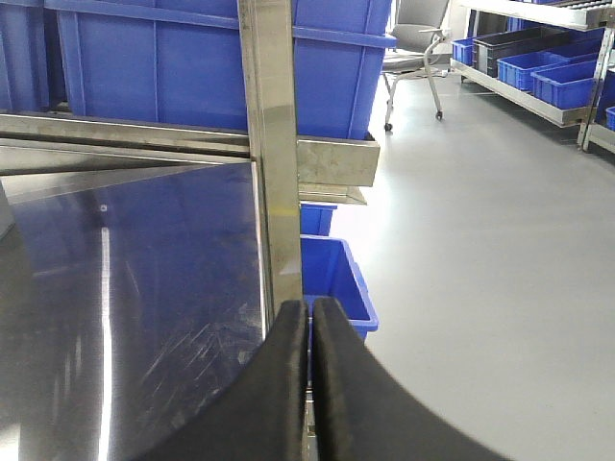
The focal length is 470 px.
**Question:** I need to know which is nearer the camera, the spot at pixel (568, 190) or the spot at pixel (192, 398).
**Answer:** Should be the spot at pixel (192, 398).

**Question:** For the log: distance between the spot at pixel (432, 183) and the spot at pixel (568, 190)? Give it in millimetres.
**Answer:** About 623mm, straight-line.

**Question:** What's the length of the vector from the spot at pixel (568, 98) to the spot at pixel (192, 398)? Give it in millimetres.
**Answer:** I get 3154mm.

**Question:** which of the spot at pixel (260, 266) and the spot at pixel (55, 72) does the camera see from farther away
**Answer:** The spot at pixel (55, 72) is farther.

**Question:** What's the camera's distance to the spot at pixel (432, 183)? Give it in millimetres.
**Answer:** 2391mm or so.

